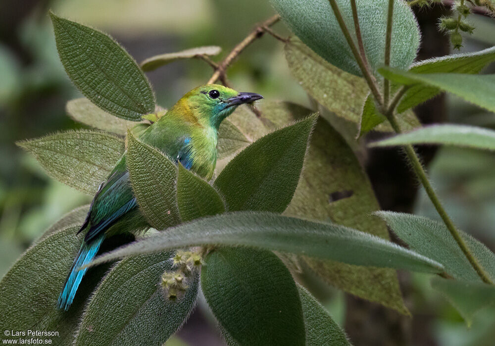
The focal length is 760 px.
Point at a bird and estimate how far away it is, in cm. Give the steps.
Pixel: (172, 141)
Endpoints: (57, 306), (227, 88)
Size in the image = √((227 − 57)² + (306 − 88)²) = 276 px
Real size ≈ 14.5 cm
Depth = focal length × real size ÷ size in the image = 760 × 14.5 ÷ 276 = 39.9 cm
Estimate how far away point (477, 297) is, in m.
0.25
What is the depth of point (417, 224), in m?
0.30
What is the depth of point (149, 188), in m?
0.30
